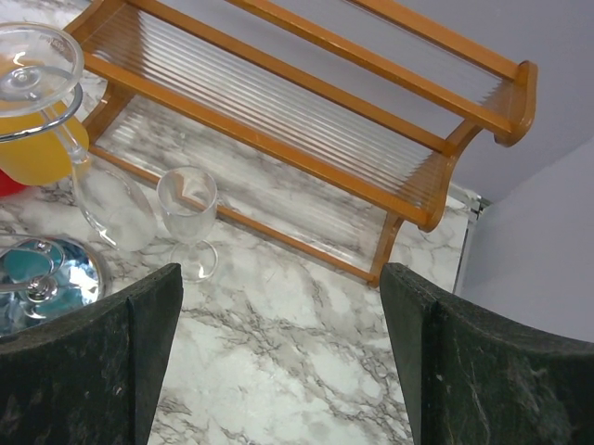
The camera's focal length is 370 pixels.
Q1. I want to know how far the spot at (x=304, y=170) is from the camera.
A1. Its depth is about 44.5 centimetres.

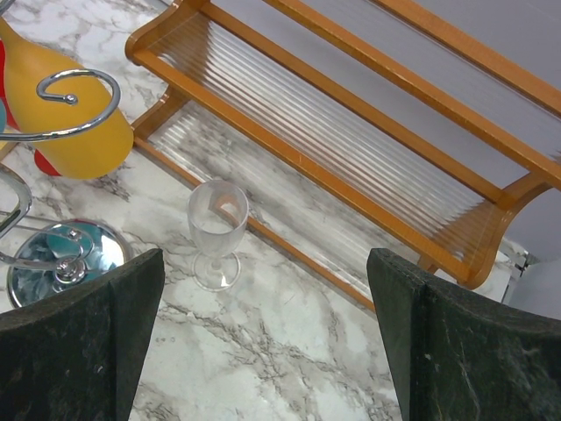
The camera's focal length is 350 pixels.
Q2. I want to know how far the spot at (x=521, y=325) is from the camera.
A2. Its depth is about 6.5 centimetres.

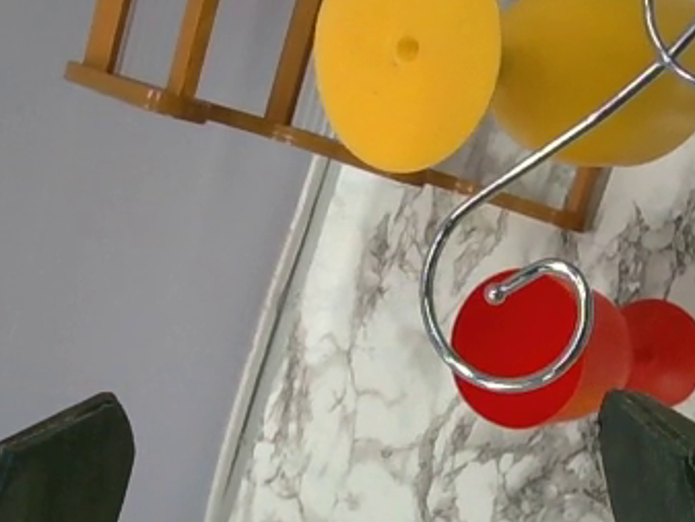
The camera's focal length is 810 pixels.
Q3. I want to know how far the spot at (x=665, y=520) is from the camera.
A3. Its depth is about 11.1 centimetres.

